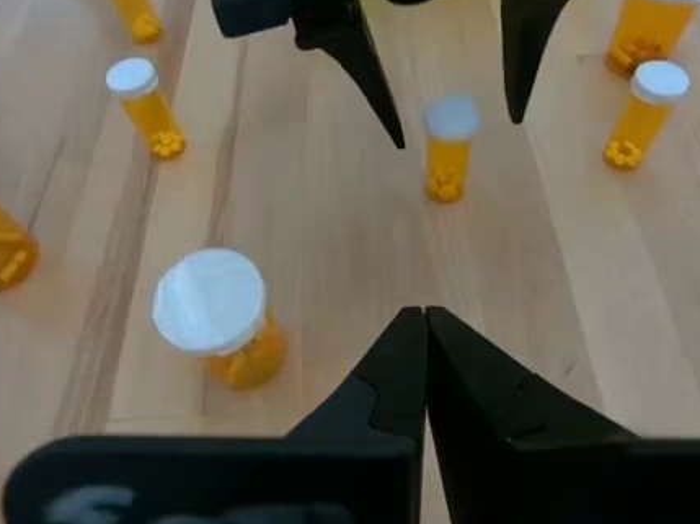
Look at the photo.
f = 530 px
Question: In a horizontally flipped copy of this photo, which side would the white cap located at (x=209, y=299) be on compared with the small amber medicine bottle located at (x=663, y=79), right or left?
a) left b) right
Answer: b)

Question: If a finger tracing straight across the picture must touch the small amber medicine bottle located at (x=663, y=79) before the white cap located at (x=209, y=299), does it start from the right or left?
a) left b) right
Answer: b)

